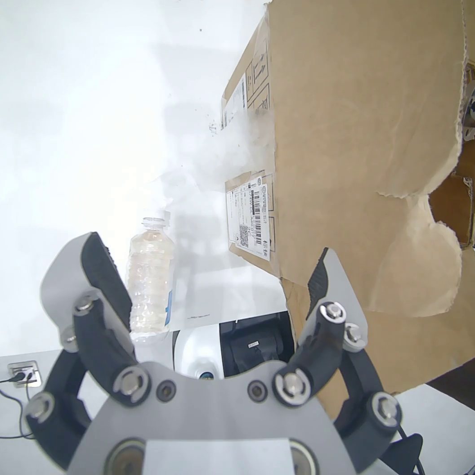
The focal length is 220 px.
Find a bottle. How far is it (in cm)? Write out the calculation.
Pixel: (149, 279)
Opposite edges: (127, 276), (172, 278)
Size in pixels = √((172 - 127)² + (278 - 276)²) = 45 px
Actual size ≈ 7.0 cm
Distance = focal length × actual size / size in pixels = 220 × 7.0 / 45 = 34.2 cm
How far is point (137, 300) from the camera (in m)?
0.330
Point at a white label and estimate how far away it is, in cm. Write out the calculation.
Pixel: (247, 208)
Opposite edges: (246, 183), (249, 252)
Size in pixels = √((249 - 246)² + (252 - 183)²) = 69 px
Actual size ≈ 8.4 cm
Distance = focal length × actual size / size in pixels = 220 × 8.4 / 69 = 26.8 cm
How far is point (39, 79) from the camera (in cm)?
31.5
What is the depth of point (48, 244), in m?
0.338
